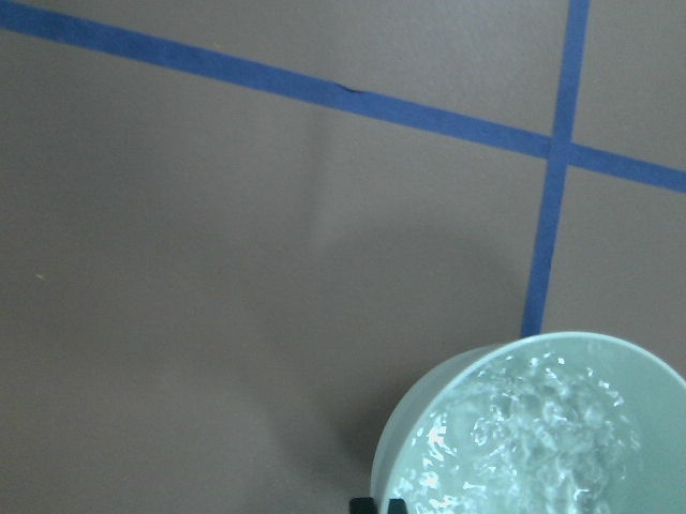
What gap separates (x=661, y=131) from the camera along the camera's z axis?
228 mm

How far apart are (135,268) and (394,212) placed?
0.104 meters

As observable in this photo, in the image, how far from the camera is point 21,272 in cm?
18.0

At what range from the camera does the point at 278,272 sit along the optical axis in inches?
7.76

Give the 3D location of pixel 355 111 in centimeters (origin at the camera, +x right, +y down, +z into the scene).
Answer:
(0.5, -5.9, 20.0)

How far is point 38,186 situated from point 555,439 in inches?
8.76

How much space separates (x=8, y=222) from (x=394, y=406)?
0.164 metres

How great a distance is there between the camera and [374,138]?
20.2 centimetres

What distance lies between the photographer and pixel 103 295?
0.609ft

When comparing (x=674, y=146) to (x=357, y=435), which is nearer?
(x=357, y=435)

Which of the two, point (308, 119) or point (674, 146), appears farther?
point (674, 146)

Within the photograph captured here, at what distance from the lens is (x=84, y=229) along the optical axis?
183 mm

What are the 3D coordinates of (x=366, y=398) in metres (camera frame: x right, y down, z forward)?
(0.010, 0.058, 0.207)

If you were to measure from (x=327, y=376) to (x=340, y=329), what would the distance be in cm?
2.0

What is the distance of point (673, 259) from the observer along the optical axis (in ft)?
0.764

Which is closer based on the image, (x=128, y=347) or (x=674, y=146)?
(x=128, y=347)

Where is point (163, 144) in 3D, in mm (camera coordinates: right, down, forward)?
(-67, -43, 187)

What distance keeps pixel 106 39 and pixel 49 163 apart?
0.164ft

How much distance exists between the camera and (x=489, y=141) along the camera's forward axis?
0.695 feet

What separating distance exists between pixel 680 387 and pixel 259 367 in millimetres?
158

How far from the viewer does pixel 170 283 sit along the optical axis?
7.47 inches
